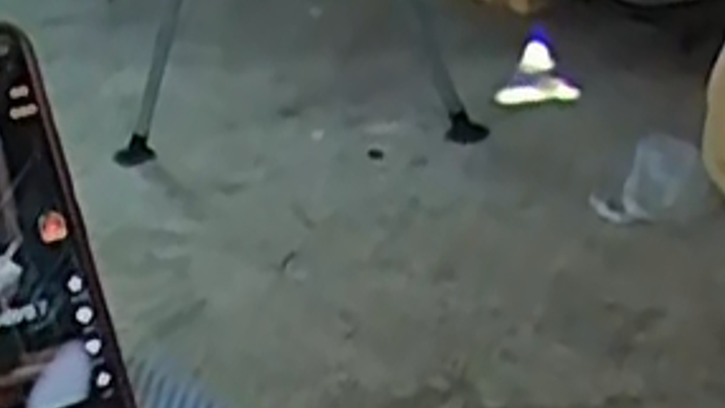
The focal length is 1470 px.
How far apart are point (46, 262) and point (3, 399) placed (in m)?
0.050

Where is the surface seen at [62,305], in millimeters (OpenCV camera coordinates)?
(-106, 36, 515)

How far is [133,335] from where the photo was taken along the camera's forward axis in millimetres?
2196

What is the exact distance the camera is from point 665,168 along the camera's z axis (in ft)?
7.777

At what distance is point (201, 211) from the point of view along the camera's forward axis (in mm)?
2662

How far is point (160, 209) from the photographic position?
2.676 metres

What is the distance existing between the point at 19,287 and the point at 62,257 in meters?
0.019

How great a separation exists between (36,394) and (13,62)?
0.385ft

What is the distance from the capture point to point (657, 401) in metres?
2.019

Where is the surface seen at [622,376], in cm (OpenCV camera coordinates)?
(36.0, 23.9, 204.3)

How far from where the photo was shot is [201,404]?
555mm

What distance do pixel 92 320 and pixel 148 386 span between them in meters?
0.055

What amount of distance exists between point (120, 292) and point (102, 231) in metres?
0.221

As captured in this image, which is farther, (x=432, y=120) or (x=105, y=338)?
(x=432, y=120)

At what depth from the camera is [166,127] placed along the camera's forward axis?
286.1 cm

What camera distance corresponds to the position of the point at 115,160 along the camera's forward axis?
9.242 ft

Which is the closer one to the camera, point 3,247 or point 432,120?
point 3,247

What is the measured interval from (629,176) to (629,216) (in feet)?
0.348

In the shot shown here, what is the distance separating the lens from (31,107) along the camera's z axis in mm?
520

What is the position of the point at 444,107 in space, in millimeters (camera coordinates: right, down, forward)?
(158, -186, 2828)
